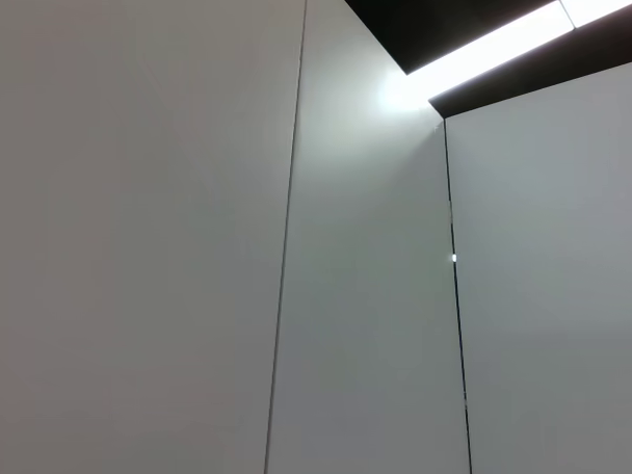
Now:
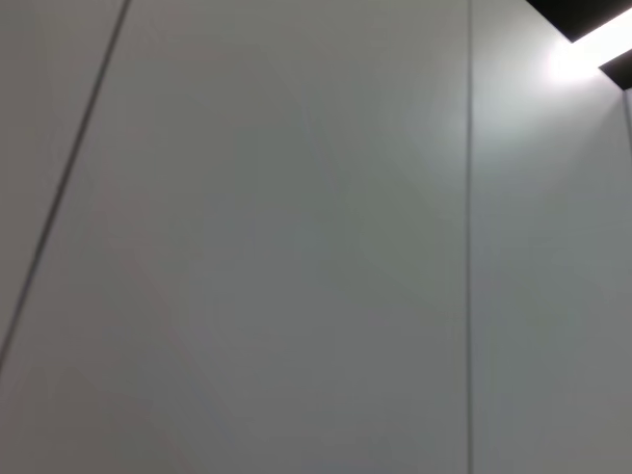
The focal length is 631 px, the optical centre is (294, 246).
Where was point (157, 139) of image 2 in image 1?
out of view
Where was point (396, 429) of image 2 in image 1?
[193, 451]
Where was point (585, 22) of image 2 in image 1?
[419, 56]
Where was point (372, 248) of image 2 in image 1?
[182, 252]
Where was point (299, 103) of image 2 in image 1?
[107, 82]
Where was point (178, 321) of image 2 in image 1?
out of view
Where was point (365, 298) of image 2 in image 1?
[169, 306]
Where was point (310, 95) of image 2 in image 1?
[121, 75]
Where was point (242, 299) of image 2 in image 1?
[12, 302]
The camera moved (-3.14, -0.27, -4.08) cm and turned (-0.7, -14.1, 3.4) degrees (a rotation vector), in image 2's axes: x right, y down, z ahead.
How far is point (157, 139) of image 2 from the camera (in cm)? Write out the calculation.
Same point in image 1: out of view, so can't triangulate
Estimated depth ≈ 44.7 cm
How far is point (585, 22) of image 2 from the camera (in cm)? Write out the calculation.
Same point in image 1: (419, 56)
Lens distortion: small
Without the rotation = (419, 56) rotated by (0.7, 14.1, -3.4) degrees = (580, 19)
Shift in x = 580 - 585 = -5 px, too small to triangulate
Estimated depth ≈ 267.9 cm
